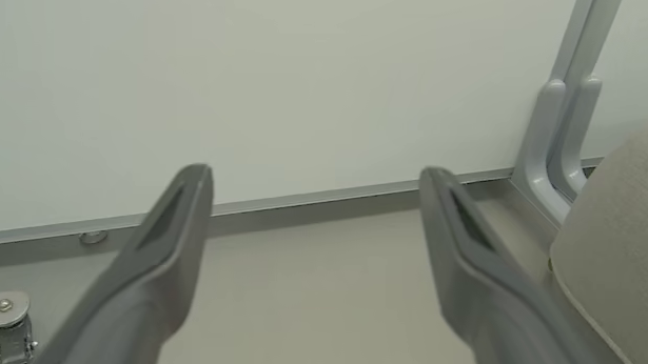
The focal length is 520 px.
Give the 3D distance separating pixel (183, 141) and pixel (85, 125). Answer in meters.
0.123
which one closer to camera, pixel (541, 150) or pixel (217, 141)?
pixel (217, 141)
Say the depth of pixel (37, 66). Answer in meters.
0.567
